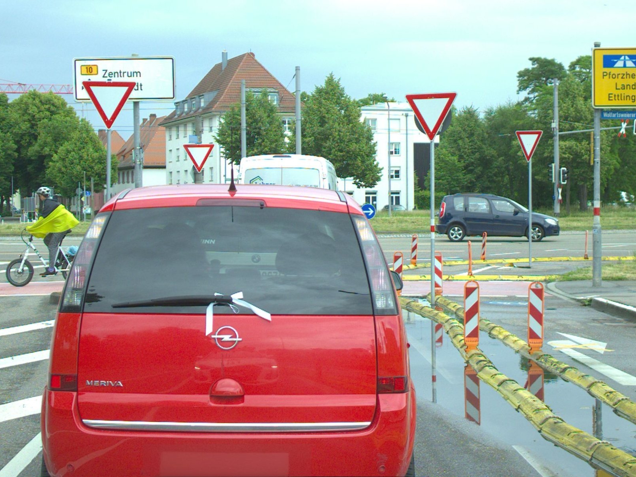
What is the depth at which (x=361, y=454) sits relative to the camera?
5.61 metres

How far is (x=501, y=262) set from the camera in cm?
3387

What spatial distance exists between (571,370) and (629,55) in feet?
45.0

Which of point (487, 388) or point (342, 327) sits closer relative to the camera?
point (342, 327)

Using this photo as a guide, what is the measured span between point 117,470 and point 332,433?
2.94ft

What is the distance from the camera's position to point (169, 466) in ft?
18.1

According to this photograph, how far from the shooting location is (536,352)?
45.7ft

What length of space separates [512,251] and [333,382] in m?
34.2

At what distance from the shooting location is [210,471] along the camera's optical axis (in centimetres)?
569

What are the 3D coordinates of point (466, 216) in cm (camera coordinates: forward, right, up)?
(4596, 501, 72)

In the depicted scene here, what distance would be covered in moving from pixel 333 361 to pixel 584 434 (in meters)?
3.76

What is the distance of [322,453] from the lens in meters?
5.57

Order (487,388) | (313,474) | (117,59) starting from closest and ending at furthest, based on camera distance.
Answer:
1. (313,474)
2. (487,388)
3. (117,59)

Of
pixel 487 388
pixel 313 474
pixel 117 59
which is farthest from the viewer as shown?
pixel 117 59

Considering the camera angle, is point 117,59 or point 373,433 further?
point 117,59

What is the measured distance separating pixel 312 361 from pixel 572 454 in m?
3.53

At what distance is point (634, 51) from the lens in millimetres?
24949

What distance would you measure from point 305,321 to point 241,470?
26.7 inches

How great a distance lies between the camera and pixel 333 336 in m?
5.66

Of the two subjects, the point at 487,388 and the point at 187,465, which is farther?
the point at 487,388

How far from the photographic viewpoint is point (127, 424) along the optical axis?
5590 millimetres

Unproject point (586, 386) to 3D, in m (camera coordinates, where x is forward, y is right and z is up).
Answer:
(11.66, 2.29, -1.25)

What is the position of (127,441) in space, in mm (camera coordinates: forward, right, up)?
(5639, -790, -834)
